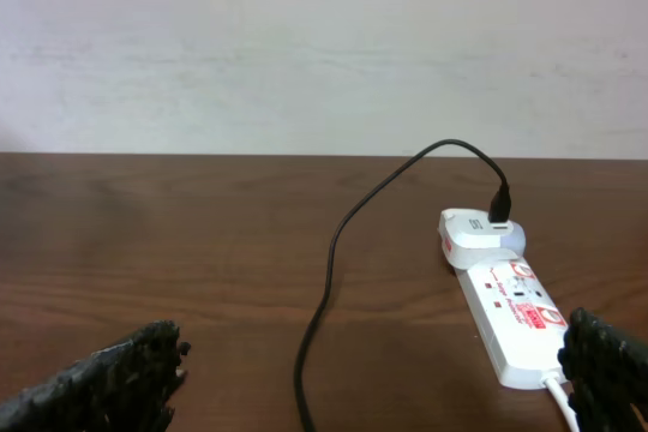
Operator: Advance the TCP 75 millimeters along its approach direction: would it remain short of the socket located at (520, 318)?
Robot: yes
Operator: How far does the arm still need to advance before the fingertips are even with the charger (millimetres)? A rough figure will do.
Robot: roughly 233 millimeters
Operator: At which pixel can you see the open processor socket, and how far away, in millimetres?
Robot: no open processor socket visible
